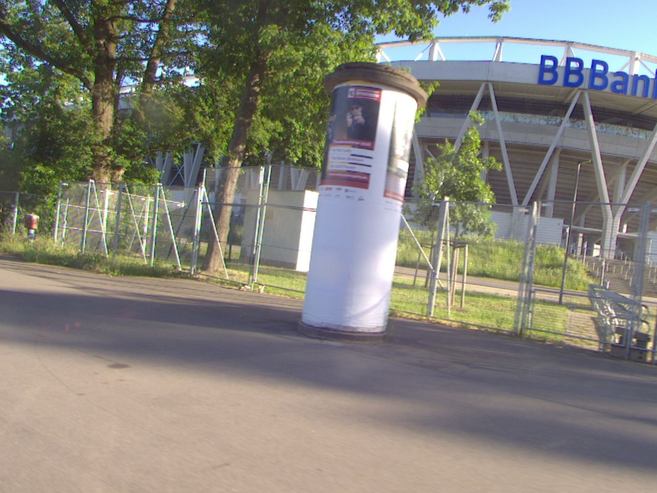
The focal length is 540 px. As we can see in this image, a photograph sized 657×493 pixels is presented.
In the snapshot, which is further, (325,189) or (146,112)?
(146,112)

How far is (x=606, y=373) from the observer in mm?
7678

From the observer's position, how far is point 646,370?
8.25 meters

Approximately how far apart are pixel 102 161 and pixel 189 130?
3917 mm

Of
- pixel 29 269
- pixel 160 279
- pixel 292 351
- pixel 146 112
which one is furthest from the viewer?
pixel 146 112

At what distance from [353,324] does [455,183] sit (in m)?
7.42

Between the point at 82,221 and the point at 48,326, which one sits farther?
the point at 82,221

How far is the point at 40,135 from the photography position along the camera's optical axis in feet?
124

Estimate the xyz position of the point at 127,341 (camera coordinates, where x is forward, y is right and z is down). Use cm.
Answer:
(694, -244, 113)

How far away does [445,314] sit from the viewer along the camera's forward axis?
12982mm

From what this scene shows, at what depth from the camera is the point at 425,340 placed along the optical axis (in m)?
8.90

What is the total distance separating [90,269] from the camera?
1542 centimetres

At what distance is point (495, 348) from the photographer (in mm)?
8848

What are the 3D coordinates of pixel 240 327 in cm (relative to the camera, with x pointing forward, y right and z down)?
(862, -134, 122)

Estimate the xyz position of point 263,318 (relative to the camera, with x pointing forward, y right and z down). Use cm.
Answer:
(976, -113, 123)

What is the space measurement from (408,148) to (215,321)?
4079 millimetres

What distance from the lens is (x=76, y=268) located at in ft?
51.5

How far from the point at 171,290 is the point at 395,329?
575cm

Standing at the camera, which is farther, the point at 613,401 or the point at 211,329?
the point at 211,329

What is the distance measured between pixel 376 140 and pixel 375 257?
1.67 m

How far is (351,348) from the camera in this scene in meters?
7.68

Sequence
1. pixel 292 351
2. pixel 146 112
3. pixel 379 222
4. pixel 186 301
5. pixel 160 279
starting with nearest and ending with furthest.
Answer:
pixel 292 351
pixel 379 222
pixel 186 301
pixel 160 279
pixel 146 112

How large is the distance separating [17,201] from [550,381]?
2262 centimetres
